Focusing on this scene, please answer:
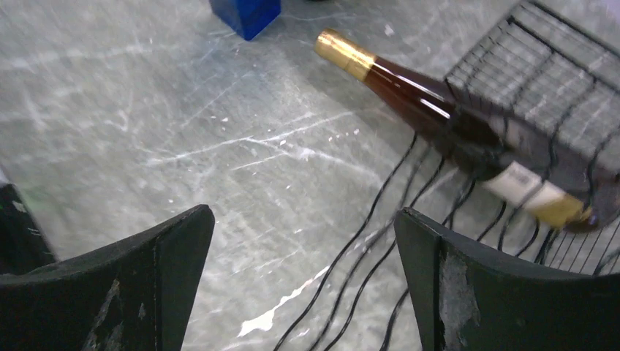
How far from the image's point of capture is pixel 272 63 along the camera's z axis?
361 millimetres

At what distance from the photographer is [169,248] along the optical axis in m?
0.107

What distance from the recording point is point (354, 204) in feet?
1.114

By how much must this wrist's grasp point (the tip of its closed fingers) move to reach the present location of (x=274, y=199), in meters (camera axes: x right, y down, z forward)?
(-0.038, 0.009, 0.185)

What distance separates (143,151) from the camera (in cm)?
33.2

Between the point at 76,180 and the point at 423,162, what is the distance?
36.8 centimetres

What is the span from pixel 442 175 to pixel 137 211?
327mm

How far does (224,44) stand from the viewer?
360 millimetres

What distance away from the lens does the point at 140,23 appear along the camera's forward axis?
35.7 cm

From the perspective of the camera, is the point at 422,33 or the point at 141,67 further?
the point at 422,33

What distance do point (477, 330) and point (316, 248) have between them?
0.852 ft

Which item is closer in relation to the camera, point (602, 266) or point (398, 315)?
point (398, 315)

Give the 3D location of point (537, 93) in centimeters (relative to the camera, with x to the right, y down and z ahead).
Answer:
(26.9, -9.7, 38.2)

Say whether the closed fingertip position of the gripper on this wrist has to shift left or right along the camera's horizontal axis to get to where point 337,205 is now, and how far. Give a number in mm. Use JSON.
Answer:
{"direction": "right", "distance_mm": 29}

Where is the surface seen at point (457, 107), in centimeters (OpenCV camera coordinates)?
(13.3, -6.3, 29.6)

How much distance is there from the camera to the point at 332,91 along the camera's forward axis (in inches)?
14.20

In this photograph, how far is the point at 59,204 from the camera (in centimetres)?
31.6

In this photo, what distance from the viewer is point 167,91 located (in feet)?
1.134

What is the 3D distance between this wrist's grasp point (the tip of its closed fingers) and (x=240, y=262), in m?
0.198

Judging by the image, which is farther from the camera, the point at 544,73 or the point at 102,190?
the point at 544,73

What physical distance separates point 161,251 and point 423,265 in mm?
88

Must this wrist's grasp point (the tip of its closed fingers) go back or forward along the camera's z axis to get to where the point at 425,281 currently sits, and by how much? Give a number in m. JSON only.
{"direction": "back", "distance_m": 0.041}

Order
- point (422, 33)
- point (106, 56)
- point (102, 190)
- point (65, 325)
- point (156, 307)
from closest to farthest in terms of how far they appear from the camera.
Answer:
point (65, 325), point (156, 307), point (102, 190), point (106, 56), point (422, 33)

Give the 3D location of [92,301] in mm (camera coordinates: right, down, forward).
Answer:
(-50, 29, 70)

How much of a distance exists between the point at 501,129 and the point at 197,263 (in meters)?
0.277

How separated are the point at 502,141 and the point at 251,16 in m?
0.277

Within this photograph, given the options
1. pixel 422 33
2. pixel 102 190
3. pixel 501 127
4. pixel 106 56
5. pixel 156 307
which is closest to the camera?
pixel 156 307
